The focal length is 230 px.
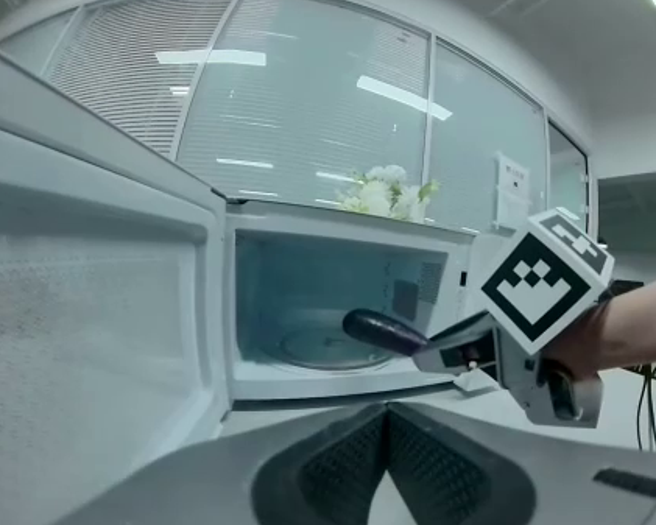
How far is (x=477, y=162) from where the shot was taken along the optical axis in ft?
3.597

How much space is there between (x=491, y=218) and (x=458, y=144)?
18.07 inches

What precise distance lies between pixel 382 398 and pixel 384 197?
0.313 meters

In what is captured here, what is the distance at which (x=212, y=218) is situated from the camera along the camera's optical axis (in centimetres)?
21.7

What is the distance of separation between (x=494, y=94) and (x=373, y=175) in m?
1.517

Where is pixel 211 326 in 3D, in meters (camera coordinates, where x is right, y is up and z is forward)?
(-0.116, -0.059, 0.223)

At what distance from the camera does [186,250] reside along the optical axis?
196mm

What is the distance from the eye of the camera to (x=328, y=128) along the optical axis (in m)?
0.959

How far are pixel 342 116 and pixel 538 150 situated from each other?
142.9 centimetres

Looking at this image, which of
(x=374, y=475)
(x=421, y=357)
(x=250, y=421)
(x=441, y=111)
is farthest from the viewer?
(x=441, y=111)

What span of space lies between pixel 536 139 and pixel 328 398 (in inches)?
80.35

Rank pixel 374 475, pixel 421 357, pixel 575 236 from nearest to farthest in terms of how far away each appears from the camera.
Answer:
pixel 374 475 → pixel 575 236 → pixel 421 357

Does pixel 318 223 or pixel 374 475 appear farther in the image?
pixel 318 223

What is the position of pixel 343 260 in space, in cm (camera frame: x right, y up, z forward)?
(3.6, 0.4, 56.2)

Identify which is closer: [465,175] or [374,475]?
[374,475]

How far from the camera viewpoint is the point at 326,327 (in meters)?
0.488

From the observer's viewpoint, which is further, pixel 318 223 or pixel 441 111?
pixel 441 111

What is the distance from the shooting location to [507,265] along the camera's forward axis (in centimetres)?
12.1

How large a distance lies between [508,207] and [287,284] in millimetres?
1368

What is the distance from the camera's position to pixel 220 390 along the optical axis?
0.762ft

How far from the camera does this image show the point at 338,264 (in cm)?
56.1

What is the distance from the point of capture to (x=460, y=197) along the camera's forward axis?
3.543ft

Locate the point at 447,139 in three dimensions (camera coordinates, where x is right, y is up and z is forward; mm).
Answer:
(586, 661, 1057)
